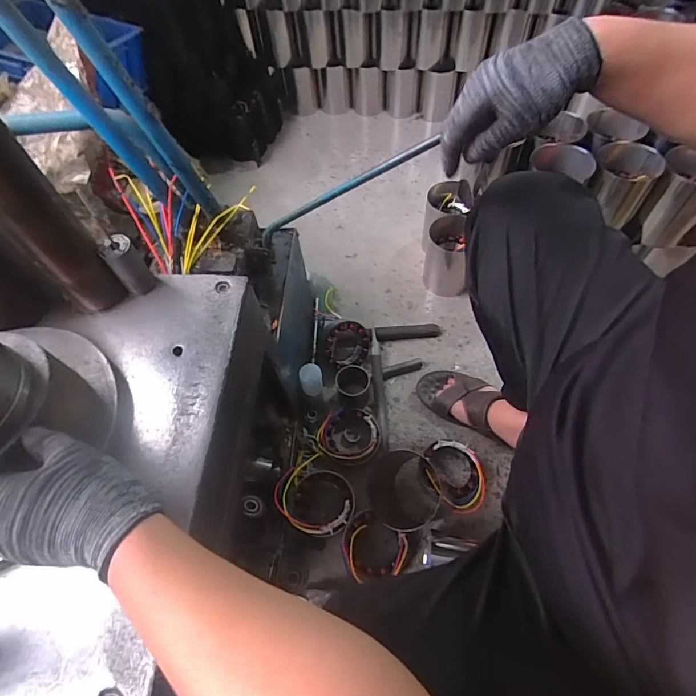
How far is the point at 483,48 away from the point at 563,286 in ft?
3.81

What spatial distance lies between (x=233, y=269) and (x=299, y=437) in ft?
1.21

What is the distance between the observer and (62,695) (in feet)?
1.10

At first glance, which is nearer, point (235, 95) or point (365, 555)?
point (365, 555)

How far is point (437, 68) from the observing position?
137.7 cm

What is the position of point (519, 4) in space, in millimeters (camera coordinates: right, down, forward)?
(479, -961, 1179)

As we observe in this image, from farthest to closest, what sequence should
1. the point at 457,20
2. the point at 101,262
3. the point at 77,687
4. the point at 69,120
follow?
the point at 457,20
the point at 69,120
the point at 101,262
the point at 77,687

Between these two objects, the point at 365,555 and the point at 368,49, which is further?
the point at 368,49

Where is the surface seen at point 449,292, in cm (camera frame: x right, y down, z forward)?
(26.0, -14.2, 108.4)

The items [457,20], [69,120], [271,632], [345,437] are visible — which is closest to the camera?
[271,632]

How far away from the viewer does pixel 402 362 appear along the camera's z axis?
0.97 m

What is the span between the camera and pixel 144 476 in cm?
42.5

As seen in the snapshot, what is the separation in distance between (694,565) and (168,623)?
304 mm

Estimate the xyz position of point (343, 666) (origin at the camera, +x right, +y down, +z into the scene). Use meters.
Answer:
(-0.003, 0.196, 0.260)

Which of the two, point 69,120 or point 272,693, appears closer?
point 272,693

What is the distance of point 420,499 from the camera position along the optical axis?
817 millimetres

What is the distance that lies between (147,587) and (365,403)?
66.7 centimetres

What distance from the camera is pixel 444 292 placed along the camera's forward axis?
108.5 centimetres

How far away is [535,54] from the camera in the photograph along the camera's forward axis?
1.226 feet

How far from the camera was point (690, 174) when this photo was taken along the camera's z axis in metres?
0.80

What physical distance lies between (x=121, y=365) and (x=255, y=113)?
1.15m

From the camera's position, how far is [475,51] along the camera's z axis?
4.291 ft

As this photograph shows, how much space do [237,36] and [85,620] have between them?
161.5cm
